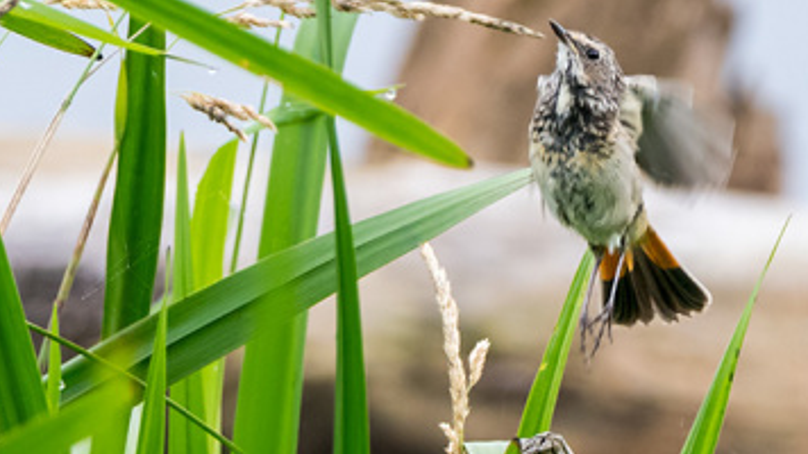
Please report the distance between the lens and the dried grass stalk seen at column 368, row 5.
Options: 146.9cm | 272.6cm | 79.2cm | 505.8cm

79.2cm

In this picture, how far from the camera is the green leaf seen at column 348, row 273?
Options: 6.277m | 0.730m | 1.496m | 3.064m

0.730m

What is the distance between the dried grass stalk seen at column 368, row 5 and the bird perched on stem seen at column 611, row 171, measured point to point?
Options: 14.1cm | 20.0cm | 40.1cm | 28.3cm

28.3cm

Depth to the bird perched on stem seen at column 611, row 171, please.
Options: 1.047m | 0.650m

1.047m

